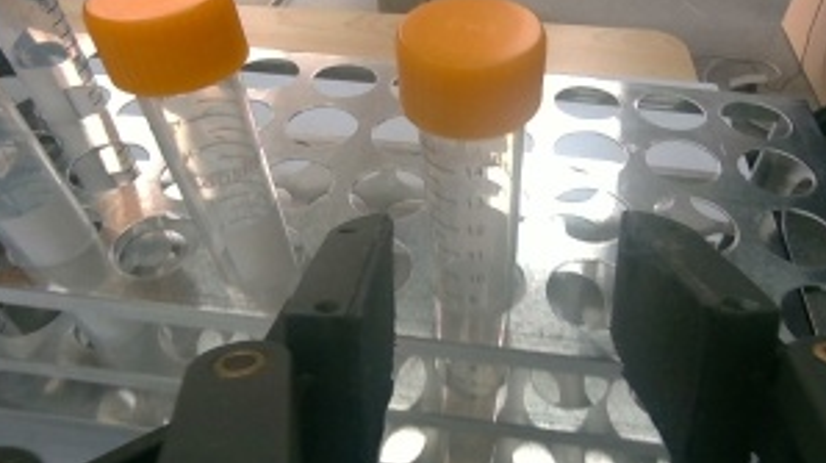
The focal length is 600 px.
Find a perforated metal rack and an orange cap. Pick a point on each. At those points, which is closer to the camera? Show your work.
Perforated metal rack: pixel (705, 156), depth: about 15.7 cm
Orange cap: pixel (162, 12), depth: about 8.4 cm
Depths: 8.4 < 15.7
Closer to the camera: orange cap
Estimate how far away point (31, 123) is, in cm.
15.8
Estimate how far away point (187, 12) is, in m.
0.084
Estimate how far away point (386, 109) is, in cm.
16.5
